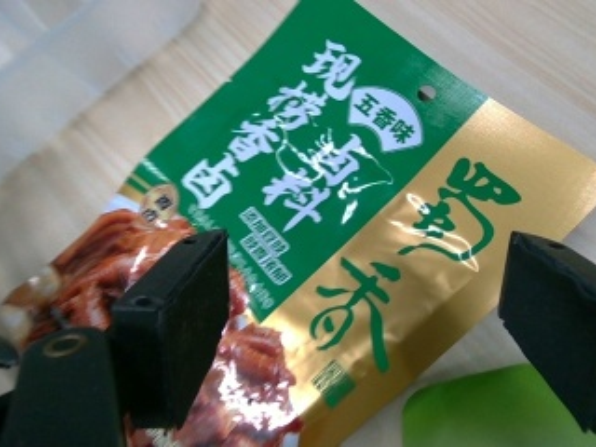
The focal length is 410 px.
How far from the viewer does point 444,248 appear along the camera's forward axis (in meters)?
0.154

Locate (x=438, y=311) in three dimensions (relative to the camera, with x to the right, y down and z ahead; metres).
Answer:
(0.053, 0.033, 0.149)

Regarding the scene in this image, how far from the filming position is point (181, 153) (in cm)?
19.6

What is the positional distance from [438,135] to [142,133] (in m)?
0.155

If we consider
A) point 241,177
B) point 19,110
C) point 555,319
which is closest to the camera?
point 555,319

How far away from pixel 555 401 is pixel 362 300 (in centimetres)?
7.2

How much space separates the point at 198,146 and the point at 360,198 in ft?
0.267

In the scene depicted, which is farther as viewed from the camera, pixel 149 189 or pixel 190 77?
pixel 190 77

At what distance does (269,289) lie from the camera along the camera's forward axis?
0.168 m

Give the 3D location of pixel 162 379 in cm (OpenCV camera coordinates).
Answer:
(-2.2, 2.5, 6.7)

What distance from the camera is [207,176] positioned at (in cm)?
18.9

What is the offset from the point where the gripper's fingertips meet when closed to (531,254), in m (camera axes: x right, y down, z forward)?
(0.032, 0.000, -0.030)

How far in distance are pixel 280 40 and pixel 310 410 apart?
17.0 centimetres

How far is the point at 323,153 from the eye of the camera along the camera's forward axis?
0.180m

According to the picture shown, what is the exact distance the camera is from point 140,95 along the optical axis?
23.2cm

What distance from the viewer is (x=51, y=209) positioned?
0.225 metres

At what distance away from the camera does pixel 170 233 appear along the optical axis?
187mm

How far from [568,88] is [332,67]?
0.109 m

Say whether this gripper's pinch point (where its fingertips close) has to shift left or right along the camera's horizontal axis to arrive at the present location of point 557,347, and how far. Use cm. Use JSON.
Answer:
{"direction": "right", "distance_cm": 3.3}

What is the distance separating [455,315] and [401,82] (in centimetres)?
10.2

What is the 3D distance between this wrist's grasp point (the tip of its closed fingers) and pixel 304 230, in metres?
0.061

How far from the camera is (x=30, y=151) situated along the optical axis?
230 millimetres

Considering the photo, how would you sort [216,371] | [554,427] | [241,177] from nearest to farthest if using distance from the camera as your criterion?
[554,427] → [216,371] → [241,177]

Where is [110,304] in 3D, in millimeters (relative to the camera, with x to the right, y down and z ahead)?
(-83, 36, 187)

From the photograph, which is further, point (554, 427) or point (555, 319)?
point (554, 427)

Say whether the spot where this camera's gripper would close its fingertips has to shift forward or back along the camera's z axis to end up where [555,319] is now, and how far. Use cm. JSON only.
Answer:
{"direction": "back", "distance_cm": 3.7}

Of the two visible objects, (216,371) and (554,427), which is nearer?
(554,427)
